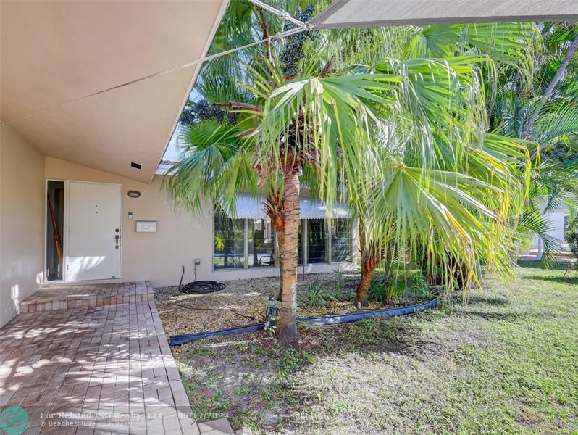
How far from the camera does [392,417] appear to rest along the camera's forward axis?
12.7 ft

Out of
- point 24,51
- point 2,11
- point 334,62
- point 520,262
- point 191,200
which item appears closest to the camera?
point 2,11

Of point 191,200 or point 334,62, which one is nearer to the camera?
point 334,62

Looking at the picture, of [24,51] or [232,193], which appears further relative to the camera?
[232,193]

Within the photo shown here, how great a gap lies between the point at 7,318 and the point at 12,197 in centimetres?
285

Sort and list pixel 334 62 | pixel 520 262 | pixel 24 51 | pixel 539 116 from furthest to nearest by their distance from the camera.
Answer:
pixel 520 262, pixel 539 116, pixel 334 62, pixel 24 51

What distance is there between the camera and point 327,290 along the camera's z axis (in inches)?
407

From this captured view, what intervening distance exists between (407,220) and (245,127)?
15.9 feet

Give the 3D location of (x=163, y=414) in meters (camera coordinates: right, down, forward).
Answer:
(-1.62, 2.53, 3.64)

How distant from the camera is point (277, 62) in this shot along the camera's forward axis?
18.8 ft

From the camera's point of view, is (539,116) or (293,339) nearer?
(293,339)

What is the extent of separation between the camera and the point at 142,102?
15.1 ft

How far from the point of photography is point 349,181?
12.6 feet

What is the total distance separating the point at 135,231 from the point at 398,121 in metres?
10.4

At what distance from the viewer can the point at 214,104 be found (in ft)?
22.5

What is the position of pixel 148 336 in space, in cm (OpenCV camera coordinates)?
(-306, 259, 619)

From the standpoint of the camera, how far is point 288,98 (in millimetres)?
3389

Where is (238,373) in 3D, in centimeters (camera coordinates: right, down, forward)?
(-87, 270, 491)

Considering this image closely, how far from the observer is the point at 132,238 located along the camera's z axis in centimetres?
1088

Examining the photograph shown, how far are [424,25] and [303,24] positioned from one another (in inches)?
50.2

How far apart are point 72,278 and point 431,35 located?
41.0 ft

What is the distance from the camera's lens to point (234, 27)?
689 centimetres

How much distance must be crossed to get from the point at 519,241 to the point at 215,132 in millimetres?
9521
